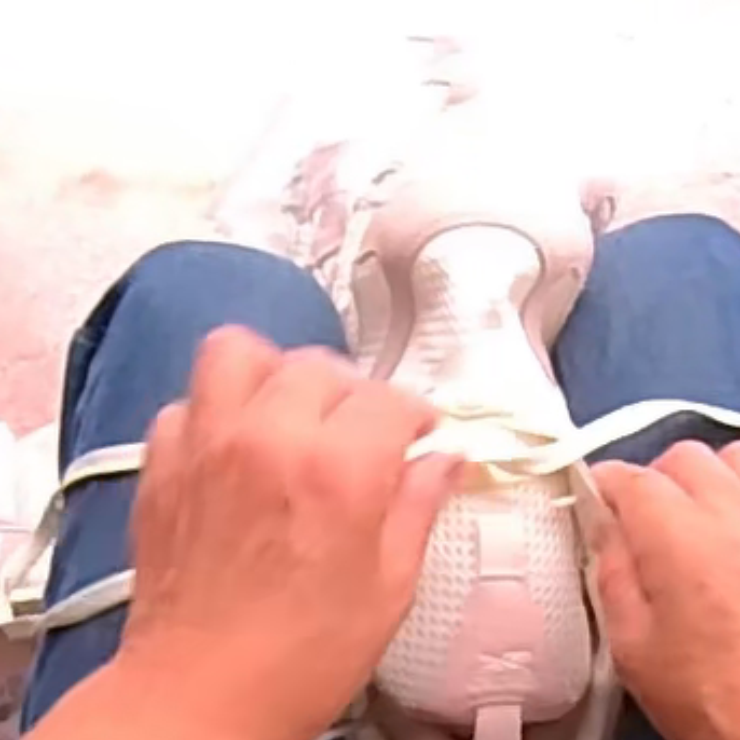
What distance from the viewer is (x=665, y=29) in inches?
37.82

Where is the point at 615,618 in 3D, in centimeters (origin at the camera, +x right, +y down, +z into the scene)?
(7.5, 7.6, 36.7)

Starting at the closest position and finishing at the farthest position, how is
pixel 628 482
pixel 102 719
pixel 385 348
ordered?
pixel 102 719, pixel 628 482, pixel 385 348

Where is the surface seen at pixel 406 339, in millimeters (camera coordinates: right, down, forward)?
(13, -10, 441)

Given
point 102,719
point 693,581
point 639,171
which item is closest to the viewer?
point 102,719

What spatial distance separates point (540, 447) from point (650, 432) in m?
0.047

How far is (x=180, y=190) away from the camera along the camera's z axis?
3.144 feet

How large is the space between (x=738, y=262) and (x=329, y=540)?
8.78 inches

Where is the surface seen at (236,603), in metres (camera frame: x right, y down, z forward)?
(-0.032, 0.057, 0.300)

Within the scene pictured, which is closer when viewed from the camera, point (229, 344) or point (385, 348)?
point (229, 344)

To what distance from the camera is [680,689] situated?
1.113ft

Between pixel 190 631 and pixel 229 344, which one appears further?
pixel 229 344

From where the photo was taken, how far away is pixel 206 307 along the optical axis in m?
0.443

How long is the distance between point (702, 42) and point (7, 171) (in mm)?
530

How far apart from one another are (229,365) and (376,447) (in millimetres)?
54

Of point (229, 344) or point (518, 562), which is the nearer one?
point (229, 344)

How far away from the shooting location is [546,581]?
0.403 m

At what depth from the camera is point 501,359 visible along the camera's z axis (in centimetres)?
41.9

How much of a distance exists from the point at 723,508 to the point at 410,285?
137mm

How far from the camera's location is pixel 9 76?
0.975 m

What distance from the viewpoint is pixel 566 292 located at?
454mm

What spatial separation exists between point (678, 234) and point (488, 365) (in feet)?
0.327

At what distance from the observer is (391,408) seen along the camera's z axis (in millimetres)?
340
